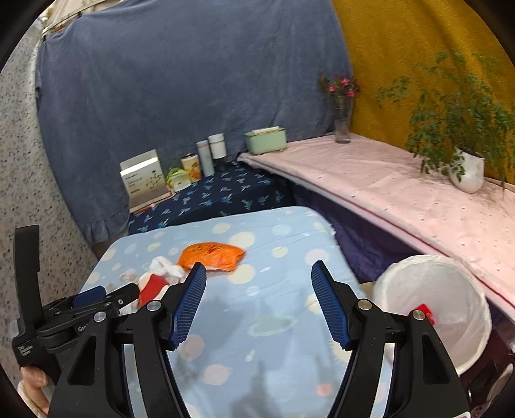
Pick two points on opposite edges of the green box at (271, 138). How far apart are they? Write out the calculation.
True size ≈ 20.2 cm
Edges: (246, 144), (286, 136)
Size in the image = √((286 − 246)² + (144 − 136)²) = 41 px
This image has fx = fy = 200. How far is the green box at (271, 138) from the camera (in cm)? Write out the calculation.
Distance from the camera = focal length × true size ÷ size in the image = 200 × 20.2 ÷ 41 = 98.5 cm
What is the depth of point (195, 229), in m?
0.532
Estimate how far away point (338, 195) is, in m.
0.519
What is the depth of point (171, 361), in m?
0.221
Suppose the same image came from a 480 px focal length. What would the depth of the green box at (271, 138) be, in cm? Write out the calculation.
Distance from the camera = focal length × true size ÷ size in the image = 480 × 20.2 ÷ 41 = 236.5 cm
